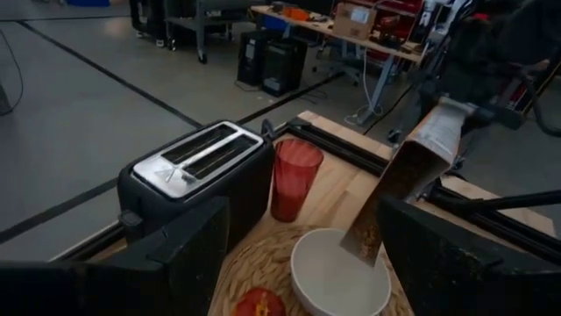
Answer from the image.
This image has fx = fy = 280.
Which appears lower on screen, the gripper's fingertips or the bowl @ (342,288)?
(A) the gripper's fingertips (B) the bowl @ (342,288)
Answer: B
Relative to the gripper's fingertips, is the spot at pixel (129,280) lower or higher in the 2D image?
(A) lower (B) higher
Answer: A
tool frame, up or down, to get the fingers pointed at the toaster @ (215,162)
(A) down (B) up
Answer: A
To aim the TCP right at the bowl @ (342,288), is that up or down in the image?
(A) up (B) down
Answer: B
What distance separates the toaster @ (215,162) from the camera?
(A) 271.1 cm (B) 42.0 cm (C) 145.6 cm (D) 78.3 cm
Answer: B
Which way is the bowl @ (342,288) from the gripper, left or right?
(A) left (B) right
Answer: B
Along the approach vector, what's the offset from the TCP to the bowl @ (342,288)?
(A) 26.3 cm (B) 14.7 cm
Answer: A
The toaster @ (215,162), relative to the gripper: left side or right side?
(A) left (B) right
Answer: A
